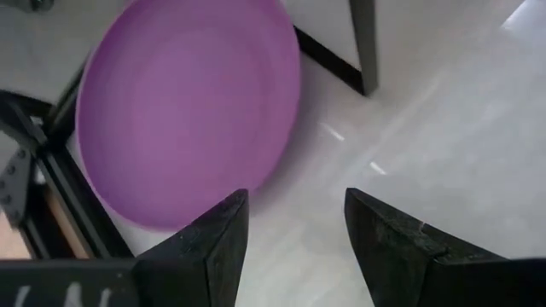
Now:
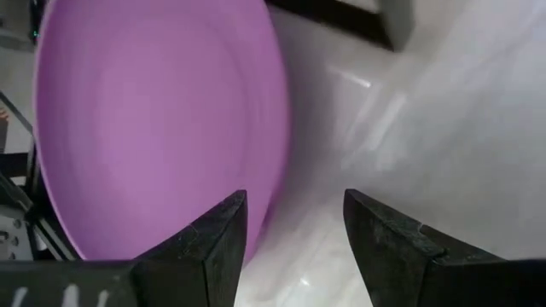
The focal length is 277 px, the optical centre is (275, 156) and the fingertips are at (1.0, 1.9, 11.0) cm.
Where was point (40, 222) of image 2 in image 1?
[47, 158]
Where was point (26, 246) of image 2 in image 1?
[22, 177]
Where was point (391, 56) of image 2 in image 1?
[361, 99]
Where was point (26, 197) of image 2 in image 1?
[43, 134]
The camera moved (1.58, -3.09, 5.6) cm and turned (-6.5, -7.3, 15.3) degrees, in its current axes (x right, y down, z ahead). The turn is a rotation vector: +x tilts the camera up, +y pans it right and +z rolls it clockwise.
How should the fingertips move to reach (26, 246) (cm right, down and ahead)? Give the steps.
Match in image 1: (22, 177)
Lens distortion: small
Without the rotation = (22, 177) rotated by (6.5, 7.3, -15.3) degrees = (91, 200)
Shift in x = 91 - 26 = 65 px
Pixels from centre = 91 - 275 = -184 px
Depth = (focal length * move right - pixels from centre * move ahead) / shift = (277 * 1.58 - (-184) * 5.6) / 65 = (437.66 - (-1030.4)) / 65 = 1468.06 / 65 = 22.6 cm
Right of the camera ≈ -20.6 cm
Down from the camera ≈ 7.5 cm
Offset = (right, down, depth) - fingertips = (-20.6, 7.5, 22.6) - (1.0, 1.9, 11.0) = (-21.6, 5.6, 11.6) cm
If I closed now, would that point be between the fingertips? no
